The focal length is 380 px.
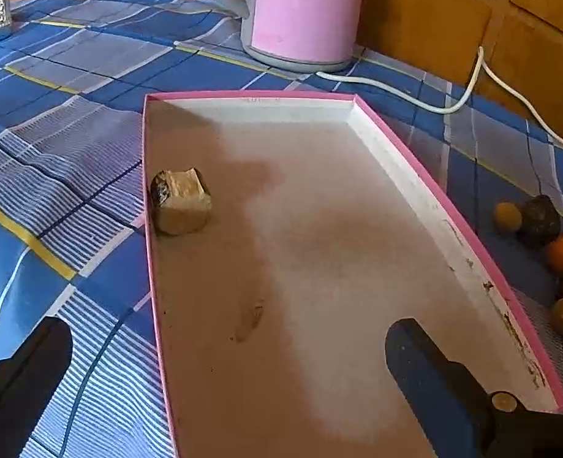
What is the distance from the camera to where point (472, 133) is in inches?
15.72

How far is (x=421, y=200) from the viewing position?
25.7 centimetres

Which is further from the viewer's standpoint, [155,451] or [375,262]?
[375,262]

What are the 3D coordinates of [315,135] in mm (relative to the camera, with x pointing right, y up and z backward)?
(29, 78, -311)

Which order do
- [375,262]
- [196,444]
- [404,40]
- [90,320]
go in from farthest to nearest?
[404,40], [375,262], [90,320], [196,444]

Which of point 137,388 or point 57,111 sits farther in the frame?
point 57,111

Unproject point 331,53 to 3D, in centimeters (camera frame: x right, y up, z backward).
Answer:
(6.3, 20.2, -40.4)

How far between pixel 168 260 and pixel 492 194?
29.4cm

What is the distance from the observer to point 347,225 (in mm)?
242

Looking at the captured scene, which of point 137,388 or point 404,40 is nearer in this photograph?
point 137,388

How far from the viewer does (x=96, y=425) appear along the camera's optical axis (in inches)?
5.63

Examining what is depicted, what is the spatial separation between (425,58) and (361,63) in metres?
0.133

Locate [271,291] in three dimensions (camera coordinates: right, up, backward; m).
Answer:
(-0.005, -0.033, -0.197)

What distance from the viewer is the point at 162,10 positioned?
1.766ft

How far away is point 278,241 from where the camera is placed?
22.3cm

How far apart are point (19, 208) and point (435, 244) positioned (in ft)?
0.914

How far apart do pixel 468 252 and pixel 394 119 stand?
196mm

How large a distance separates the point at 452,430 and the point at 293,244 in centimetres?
15.9

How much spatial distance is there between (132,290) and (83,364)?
47 millimetres

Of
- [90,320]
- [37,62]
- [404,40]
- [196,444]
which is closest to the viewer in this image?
[196,444]

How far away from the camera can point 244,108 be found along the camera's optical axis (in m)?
0.299

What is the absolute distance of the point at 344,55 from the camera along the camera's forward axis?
418mm

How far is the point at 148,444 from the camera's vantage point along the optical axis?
0.140 m
